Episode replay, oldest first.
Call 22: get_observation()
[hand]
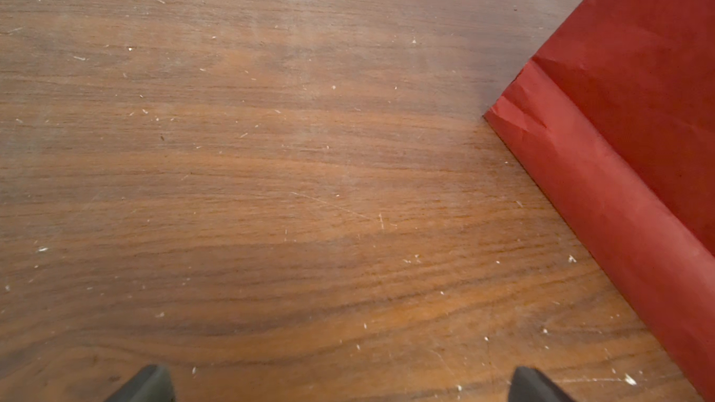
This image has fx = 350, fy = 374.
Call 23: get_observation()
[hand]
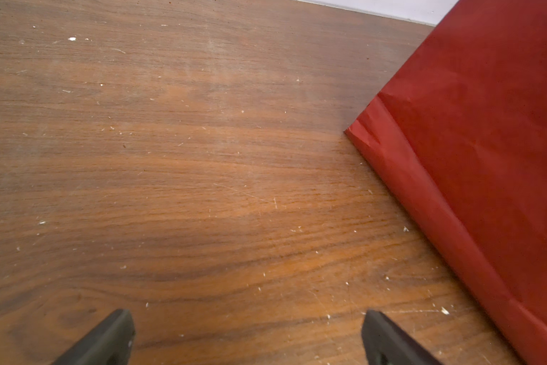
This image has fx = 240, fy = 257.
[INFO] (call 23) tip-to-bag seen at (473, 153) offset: 15.5 cm right, 2.4 cm up, 8.6 cm forward
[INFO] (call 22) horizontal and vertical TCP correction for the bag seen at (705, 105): 16.1 cm right, 3.8 cm up
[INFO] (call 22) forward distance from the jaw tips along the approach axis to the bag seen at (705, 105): 8.5 cm
